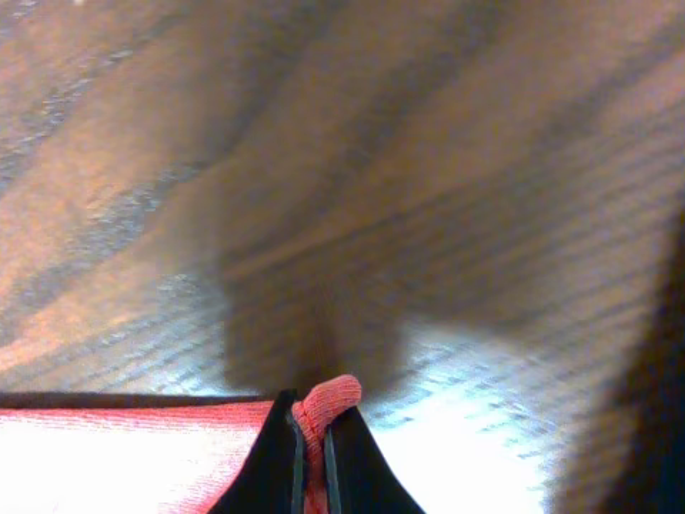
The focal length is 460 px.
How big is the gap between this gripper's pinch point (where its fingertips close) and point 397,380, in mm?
20

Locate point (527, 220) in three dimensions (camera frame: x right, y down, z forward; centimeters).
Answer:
(3.4, -0.7, 8.9)

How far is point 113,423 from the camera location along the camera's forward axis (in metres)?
0.101

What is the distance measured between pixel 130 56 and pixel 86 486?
96mm

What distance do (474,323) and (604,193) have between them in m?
0.033

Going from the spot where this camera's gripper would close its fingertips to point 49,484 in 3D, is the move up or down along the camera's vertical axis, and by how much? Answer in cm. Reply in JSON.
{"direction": "down", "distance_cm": 2.0}

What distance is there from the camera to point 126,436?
10.1 centimetres

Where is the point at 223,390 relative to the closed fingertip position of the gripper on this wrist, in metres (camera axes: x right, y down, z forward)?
(-0.020, -0.005, 0.006)

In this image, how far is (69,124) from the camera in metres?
0.089

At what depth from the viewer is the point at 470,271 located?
9.2cm

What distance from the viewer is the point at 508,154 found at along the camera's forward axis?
86mm

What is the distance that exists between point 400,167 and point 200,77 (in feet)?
0.136

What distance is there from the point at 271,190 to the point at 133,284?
37 mm

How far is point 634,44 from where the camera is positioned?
3.20 inches

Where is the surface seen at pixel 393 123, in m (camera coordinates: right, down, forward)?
(0.009, -0.025, 0.086)

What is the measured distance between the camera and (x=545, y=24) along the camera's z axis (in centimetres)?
8.1

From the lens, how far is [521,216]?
0.291ft

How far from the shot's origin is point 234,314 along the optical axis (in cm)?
9.6

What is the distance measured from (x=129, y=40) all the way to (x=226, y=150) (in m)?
0.028

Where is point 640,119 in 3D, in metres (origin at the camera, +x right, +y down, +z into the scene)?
(0.052, -0.024, 0.084)

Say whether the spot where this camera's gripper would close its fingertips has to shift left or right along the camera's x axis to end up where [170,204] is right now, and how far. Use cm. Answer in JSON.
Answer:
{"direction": "left", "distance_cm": 2.8}
